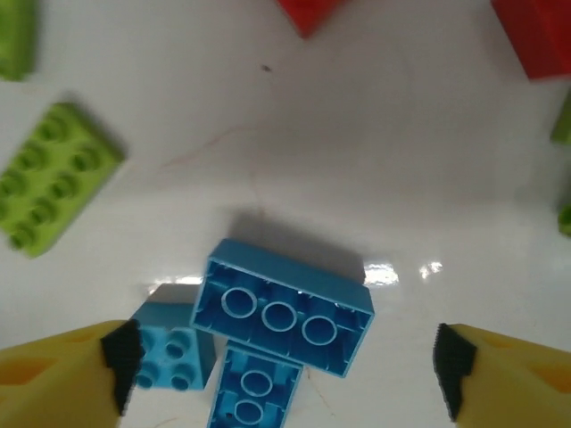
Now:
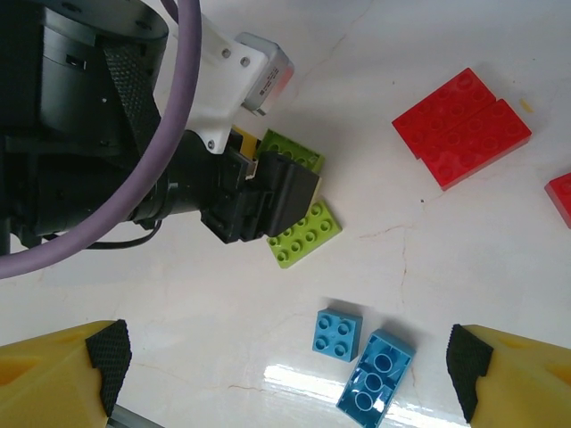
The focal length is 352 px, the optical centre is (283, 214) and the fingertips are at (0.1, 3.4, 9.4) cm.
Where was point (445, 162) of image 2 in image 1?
out of view
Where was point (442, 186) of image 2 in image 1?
[301, 29]
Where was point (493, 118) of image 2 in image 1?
out of view
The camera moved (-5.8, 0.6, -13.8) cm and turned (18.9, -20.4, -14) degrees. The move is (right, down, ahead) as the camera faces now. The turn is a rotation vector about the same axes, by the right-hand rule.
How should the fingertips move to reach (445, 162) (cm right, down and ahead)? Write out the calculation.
Match in image 1: out of view, so can't triangulate
Depth by eye ≈ 24.6 cm
Right of the camera = (x - centre x) × depth / focal length = (445 - 283) × 24.6 / 352 = 11.3 cm
Down from the camera = (y - centre y) × depth / focal length = (162 - 214) × 24.6 / 352 = -3.6 cm
Offset = (right, down, depth) - fingertips = (11.3, -3.6, 24.6) - (0.1, 3.4, 9.4) = (11.2, -7.0, 15.2) cm
Between the fingers? no
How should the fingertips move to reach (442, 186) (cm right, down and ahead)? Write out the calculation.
Match in image 1: (301, 29)
Lens distortion: small
With the camera's turn undone = (301, 29) rotated by (-18.9, 20.4, 14) degrees = (457, 173)
Parallax in x = 457 - 442 = 15 px
Pixels from centre = 457 - 283 = 174 px
Depth = (focal length × move right - pixels from centre × move ahead) / parallax = (352 × (-5.8) - 174 × (-13.8)) / 15 = (-2041.6 - (-2401.2)) / 15 = 359.6 / 15 = 24.0 cm
Right of the camera = (x - centre x) × depth / focal length = (442 - 283) × 24.0 / 352 = 10.8 cm
Down from the camera = (y - centre y) × depth / focal length = (186 - 214) × 24.0 / 352 = -1.9 cm
Offset = (right, down, depth) - fingertips = (10.8, -1.9, 24.0) - (0.1, 3.4, 9.4) = (10.7, -5.3, 14.6) cm
Between the fingers? no
